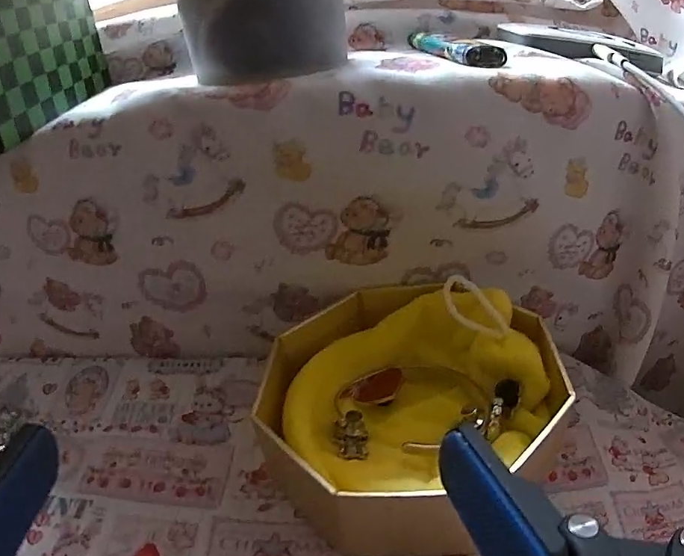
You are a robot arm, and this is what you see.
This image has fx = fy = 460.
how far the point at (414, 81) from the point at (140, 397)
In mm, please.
Approximately 205 millimeters.
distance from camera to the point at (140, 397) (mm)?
Somewhere near 221 millimeters.
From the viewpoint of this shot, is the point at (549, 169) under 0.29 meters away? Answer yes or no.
yes
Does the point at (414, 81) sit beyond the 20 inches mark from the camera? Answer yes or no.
no
